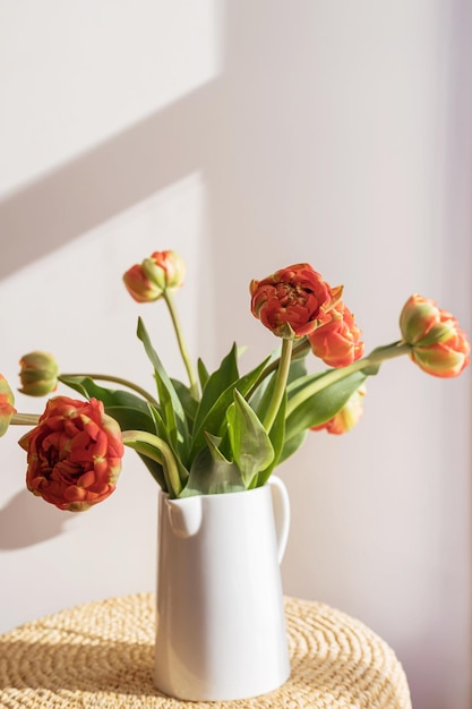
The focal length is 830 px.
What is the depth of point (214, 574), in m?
0.806
